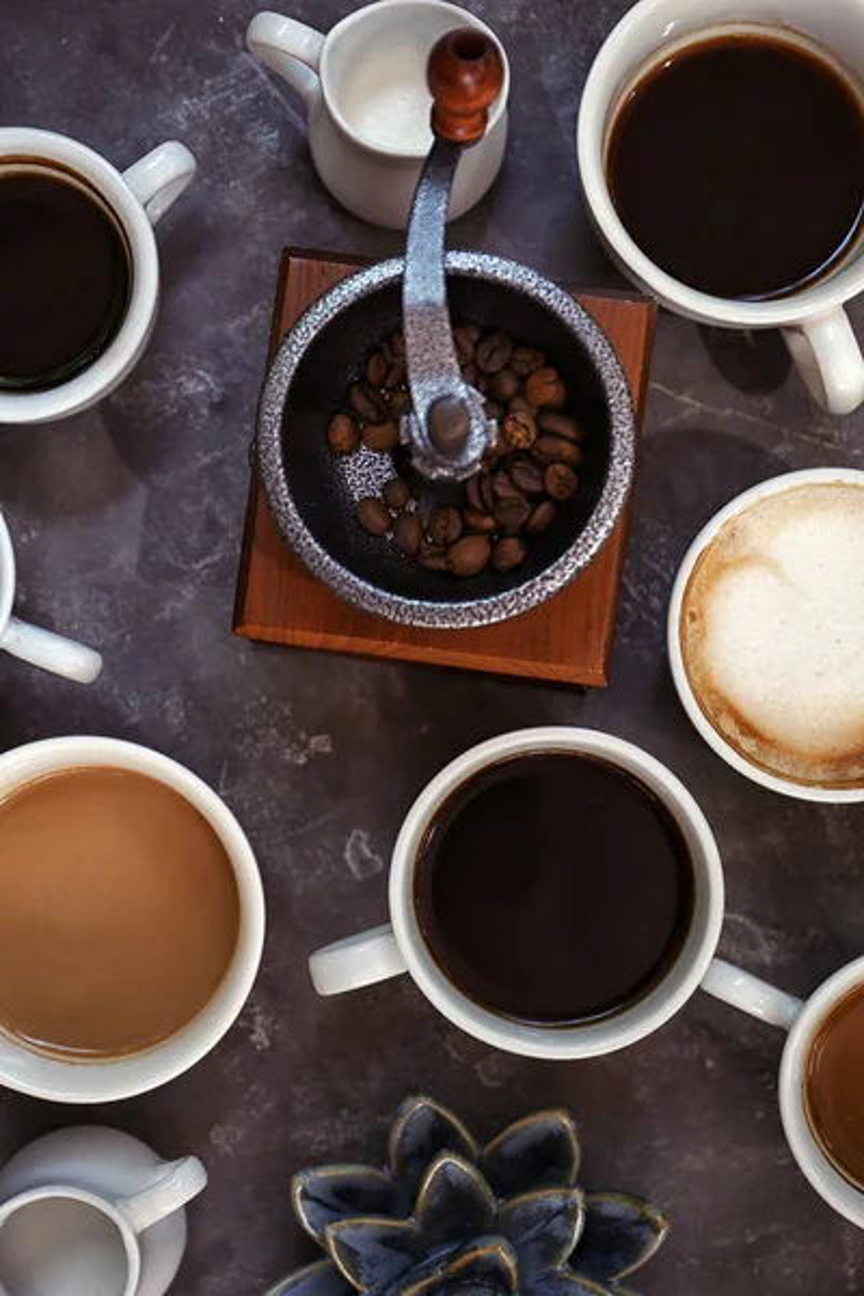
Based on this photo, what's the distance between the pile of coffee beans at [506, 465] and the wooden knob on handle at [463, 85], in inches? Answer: 5.7 inches
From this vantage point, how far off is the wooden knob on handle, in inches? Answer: 20.2 inches
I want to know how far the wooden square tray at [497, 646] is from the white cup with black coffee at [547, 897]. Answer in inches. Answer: 3.2 inches
